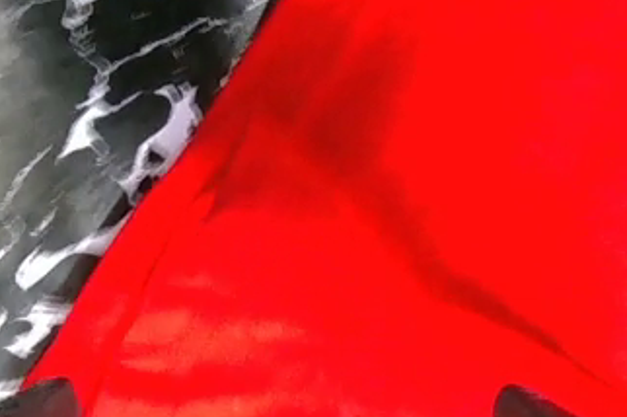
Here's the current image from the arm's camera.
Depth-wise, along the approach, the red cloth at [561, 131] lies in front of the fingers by 2 inches.
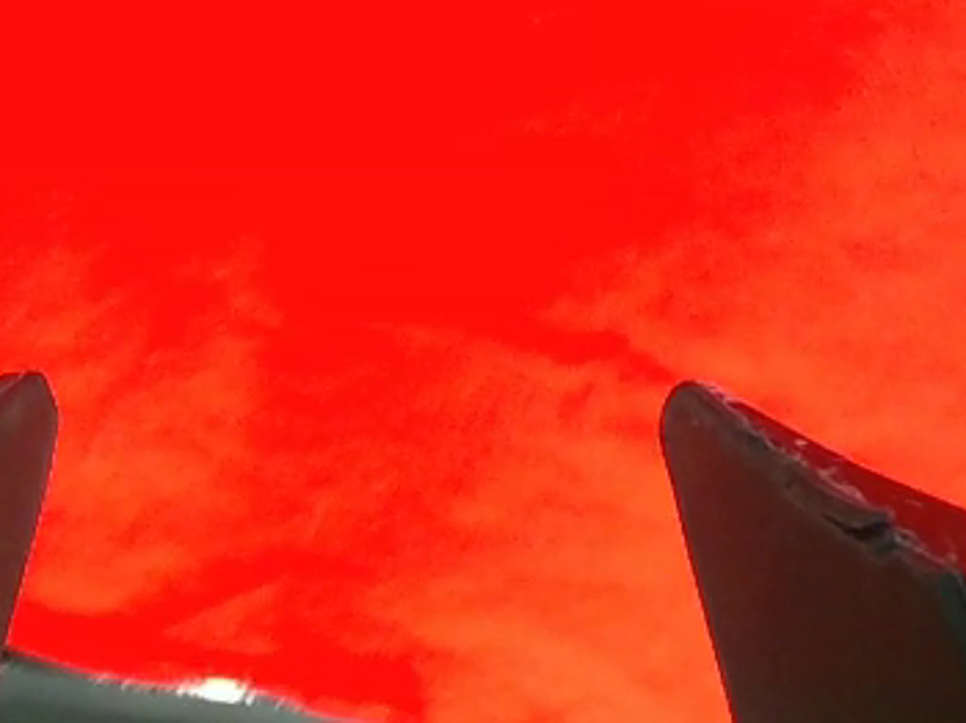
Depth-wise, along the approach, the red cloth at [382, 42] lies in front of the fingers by 4 inches.
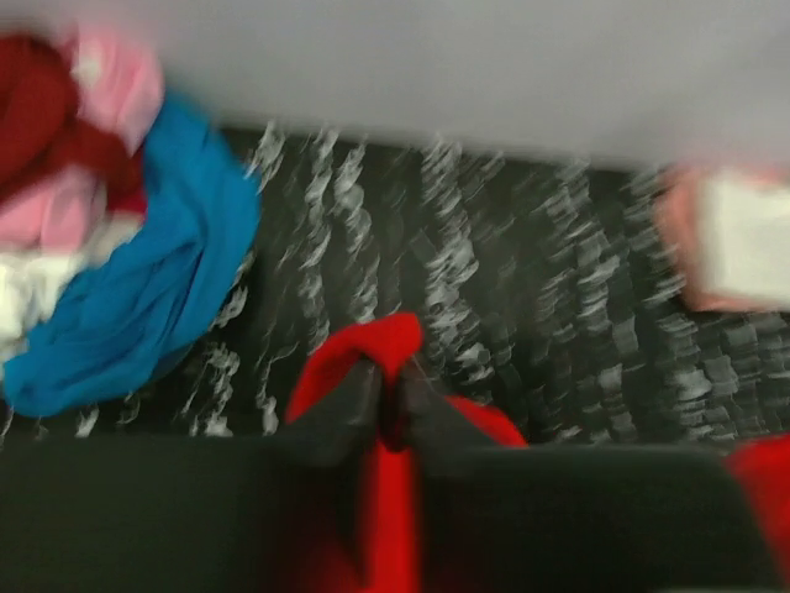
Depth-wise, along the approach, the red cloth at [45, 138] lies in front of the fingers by 9 inches.
